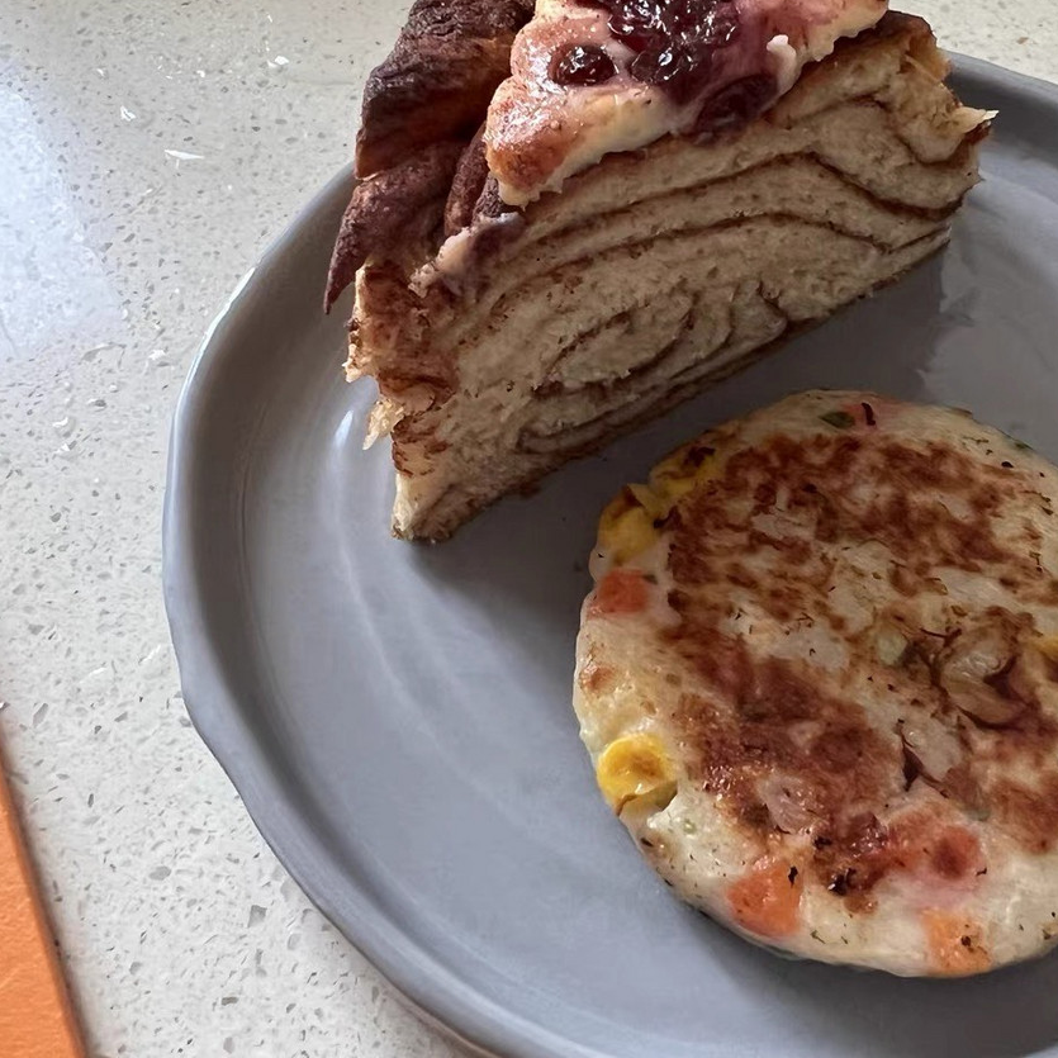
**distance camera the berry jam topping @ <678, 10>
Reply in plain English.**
It's roughly 308mm from the lens.

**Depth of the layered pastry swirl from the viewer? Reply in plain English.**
Looks like 319mm.

